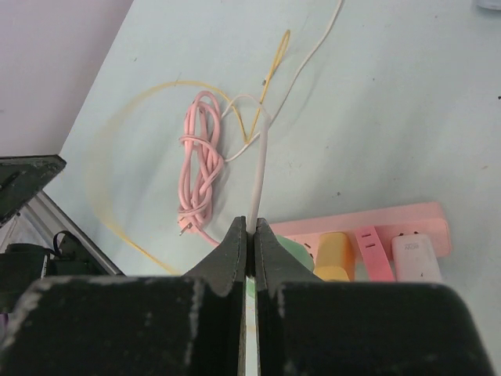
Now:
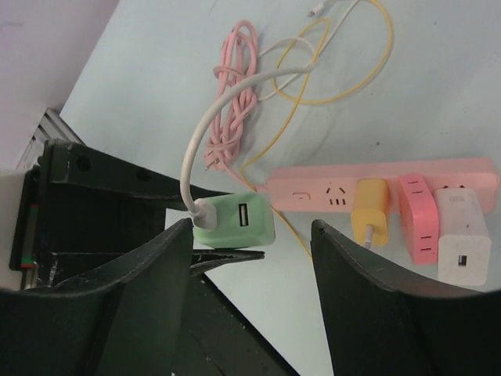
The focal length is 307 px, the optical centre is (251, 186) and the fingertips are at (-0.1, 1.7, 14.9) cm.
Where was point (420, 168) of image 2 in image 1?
[378, 217]
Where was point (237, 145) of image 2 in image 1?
[209, 207]
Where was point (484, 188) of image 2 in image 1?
[437, 233]
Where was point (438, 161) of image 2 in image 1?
[392, 209]
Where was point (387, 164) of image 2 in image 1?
[346, 215]
